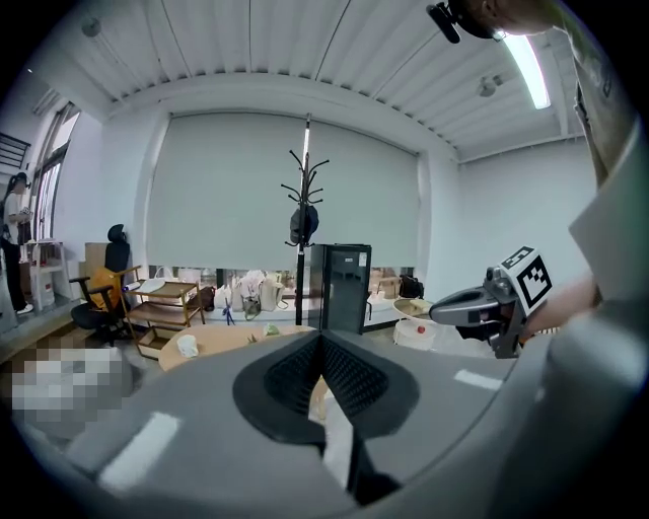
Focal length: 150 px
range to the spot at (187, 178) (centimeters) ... 122
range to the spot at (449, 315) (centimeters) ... 18
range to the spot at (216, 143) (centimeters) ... 126
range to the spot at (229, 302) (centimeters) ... 132
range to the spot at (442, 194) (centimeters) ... 197
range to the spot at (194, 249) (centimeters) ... 133
